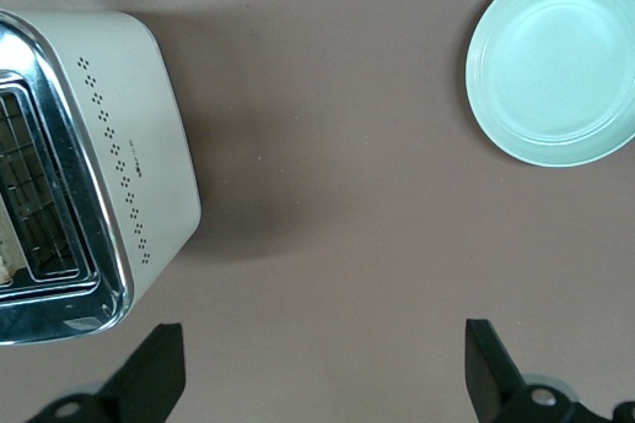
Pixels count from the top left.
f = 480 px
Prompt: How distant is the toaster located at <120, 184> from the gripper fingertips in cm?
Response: 25.9 cm

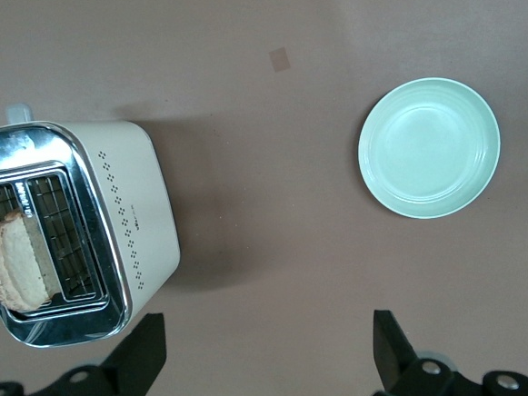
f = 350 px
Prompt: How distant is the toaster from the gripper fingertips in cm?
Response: 29.1 cm

